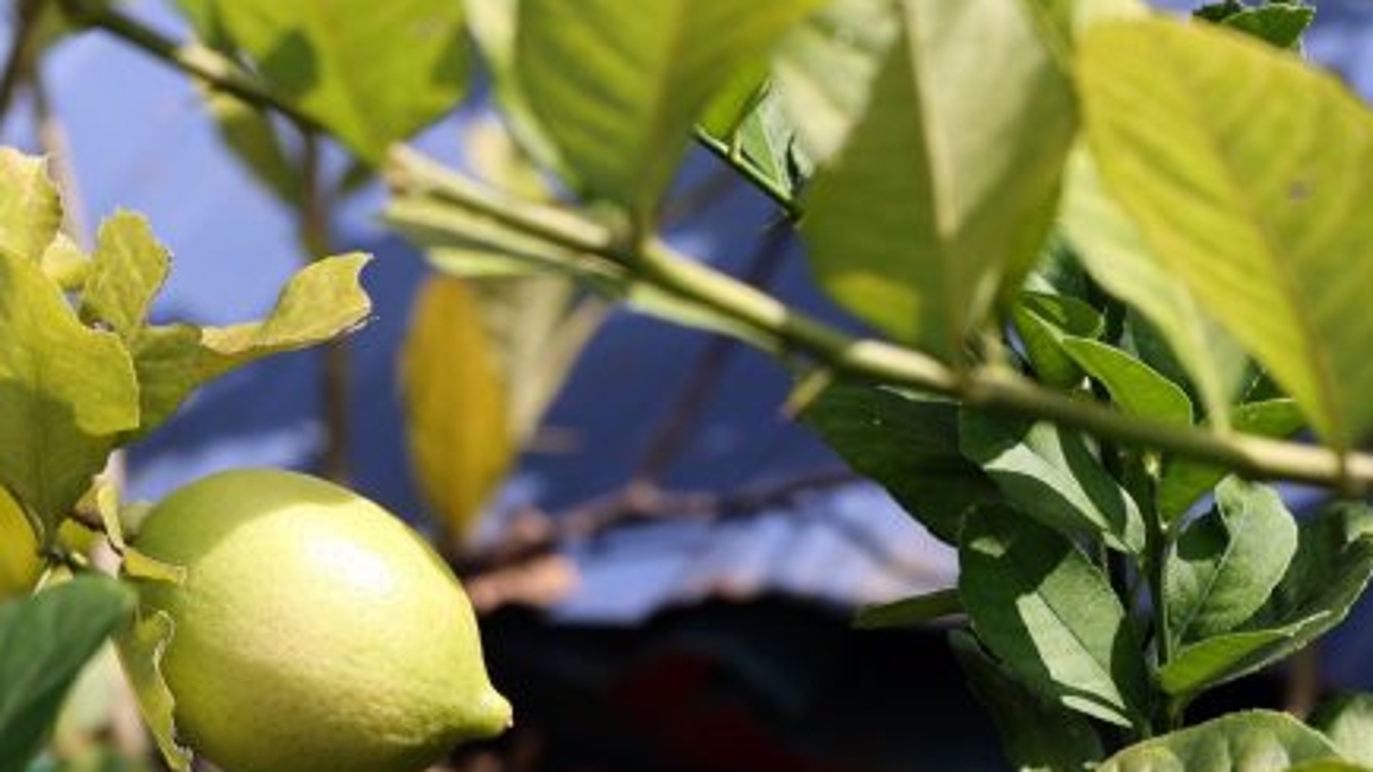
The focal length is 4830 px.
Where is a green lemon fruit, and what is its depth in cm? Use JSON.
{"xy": [314, 637], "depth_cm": 112.0}
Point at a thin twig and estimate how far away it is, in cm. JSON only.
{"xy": [988, 384], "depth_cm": 89.2}
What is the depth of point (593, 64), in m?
0.874
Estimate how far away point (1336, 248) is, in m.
0.887
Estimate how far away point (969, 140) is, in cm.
85.8
